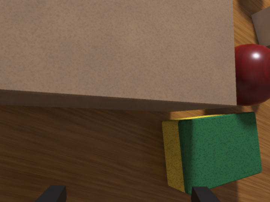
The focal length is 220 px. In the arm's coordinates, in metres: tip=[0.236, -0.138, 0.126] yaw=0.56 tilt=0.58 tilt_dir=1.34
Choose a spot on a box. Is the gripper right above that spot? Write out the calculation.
Box: pixel (118, 54)
Spot straight below the gripper: (94, 168)
Error right in the picture ≈ -0.011 m, ignoring height (the point only appears right of the landing spot because of the viewpoint)
Error up in the picture ≈ 0.065 m
Picture right, in the arm's axes = (cos(yaw), sin(yaw)) = (cos(0.56), sin(0.56)) = (0.847, 0.531)
Picture up, in the arm's axes = (-sin(yaw), cos(yaw)) = (-0.531, 0.847)
Move = error right * picture right + error up * picture up = -0.011 * (0.847, 0.531) + 0.065 * (-0.531, 0.847) = (-0.044, 0.049) m
Target = tip + move = (0.236, -0.138) + (-0.044, 0.049) = (0.192, -0.089) m
Distance to move = sqrt((-0.044)^2 + 0.049^2) = 0.066 m
Lined up (within 0.02 m)? 0.066 >= 0.02, so no
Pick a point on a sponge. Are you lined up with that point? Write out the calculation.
Sponge: pixel (211, 150)
Spot straight below the gripper: (94, 168)
Error right in the picture ≈ 0.086 m
Error up in the picture ≈ 0.013 m
Picture right, in the arm's axes = (cos(yaw), sin(yaw)) = (cos(0.56), sin(0.56)) = (0.847, 0.531)
Picture up, in the arm's axes = (-sin(yaw), cos(yaw)) = (-0.531, 0.847)
Move = error right * picture right + error up * picture up = 0.086 * (0.847, 0.531) + 0.013 * (-0.531, 0.847) = (0.066, 0.057) m
Target = tip + move = (0.236, -0.138) + (0.066, 0.057) = (0.302, -0.081) m
Distance to move = sqrt(0.066^2 + 0.057^2) = 0.087 m
Lined up (within 0.02 m)? 0.087 >= 0.02, so no
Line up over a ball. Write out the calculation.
Ball: pixel (252, 74)
Spot straight below the gripper: (94, 168)
Error right in the picture ≈ 0.112 m
Error up in the picture ≈ 0.074 m
Picture right, in the arm's axes = (cos(yaw), sin(yaw)) = (cos(0.56), sin(0.56)) = (0.847, 0.531)
Picture up, in the arm's axes = (-sin(yaw), cos(yaw)) = (-0.531, 0.847)
Move = error right * picture right + error up * picture up = 0.112 * (0.847, 0.531) + 0.074 * (-0.531, 0.847) = (0.056, 0.122) m
Target = tip + move = (0.236, -0.138) + (0.056, 0.122) = (0.292, -0.016) m
Distance to move = sqrt(0.056^2 + 0.122^2) = 0.134 m
Already lined up (within 0.02 m)? 0.134 >= 0.02, so no
